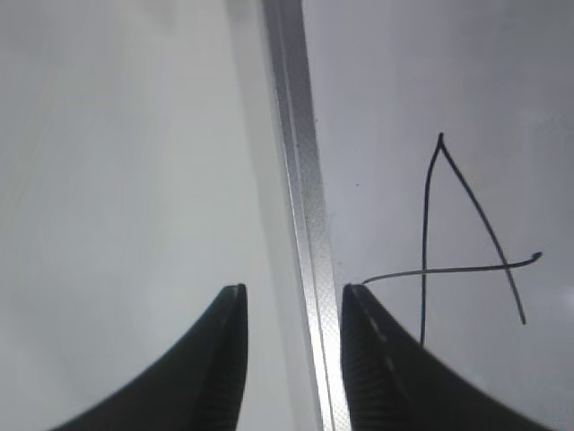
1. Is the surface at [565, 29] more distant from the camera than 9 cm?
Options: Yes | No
Yes
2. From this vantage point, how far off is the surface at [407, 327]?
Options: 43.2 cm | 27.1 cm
27.1 cm
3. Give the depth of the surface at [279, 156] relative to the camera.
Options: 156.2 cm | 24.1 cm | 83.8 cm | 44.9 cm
24.1 cm
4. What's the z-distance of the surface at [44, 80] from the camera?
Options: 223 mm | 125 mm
223 mm
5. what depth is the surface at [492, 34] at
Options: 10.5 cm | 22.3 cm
22.3 cm
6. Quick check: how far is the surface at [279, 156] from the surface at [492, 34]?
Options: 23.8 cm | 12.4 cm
12.4 cm
